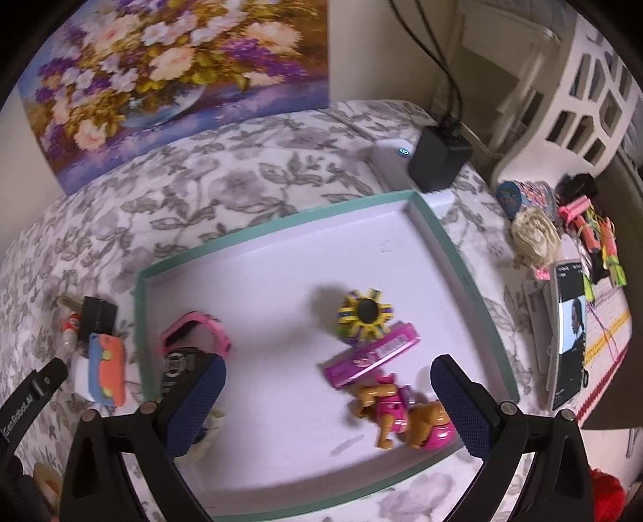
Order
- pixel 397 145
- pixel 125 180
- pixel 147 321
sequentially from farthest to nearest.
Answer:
pixel 125 180 → pixel 397 145 → pixel 147 321

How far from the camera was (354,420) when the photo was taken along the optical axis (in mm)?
172

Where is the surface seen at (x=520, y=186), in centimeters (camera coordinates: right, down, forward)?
(26.6, -13.1, 24.1)

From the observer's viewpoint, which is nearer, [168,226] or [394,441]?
[394,441]

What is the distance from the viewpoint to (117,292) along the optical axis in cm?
21.0

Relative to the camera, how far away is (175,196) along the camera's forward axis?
263mm

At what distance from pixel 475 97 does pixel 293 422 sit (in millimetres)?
728

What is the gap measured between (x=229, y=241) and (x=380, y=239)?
14.5cm

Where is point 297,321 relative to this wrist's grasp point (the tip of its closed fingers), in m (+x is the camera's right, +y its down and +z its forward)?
(-0.025, -0.004, 0.075)

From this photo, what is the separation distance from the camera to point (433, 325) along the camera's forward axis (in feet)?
0.675

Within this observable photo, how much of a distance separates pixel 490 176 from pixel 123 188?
62.2cm

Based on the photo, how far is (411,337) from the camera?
189 millimetres

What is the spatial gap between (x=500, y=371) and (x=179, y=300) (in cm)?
30.8

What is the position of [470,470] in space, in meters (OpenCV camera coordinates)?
(0.134, 0.174, 0.149)

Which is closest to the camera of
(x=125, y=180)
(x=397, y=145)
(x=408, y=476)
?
(x=408, y=476)

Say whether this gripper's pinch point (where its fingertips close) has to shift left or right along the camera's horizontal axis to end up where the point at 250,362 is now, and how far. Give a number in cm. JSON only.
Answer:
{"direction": "left", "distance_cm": 6.3}

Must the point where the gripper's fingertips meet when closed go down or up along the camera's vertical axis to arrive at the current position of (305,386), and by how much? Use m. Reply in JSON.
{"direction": "down", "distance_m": 0.045}

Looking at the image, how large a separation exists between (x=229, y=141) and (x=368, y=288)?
0.301 meters

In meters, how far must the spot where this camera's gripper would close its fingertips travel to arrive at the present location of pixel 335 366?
0.060

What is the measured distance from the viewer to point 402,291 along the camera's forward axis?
0.218 meters

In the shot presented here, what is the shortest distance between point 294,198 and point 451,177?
17.1 centimetres

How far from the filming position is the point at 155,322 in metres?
0.196

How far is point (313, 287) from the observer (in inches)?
8.56

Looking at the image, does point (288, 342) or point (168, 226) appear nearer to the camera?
point (288, 342)

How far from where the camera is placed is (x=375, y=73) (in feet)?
1.126

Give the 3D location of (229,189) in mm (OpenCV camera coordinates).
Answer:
(-117, -112, 266)

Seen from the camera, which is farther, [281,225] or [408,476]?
[281,225]
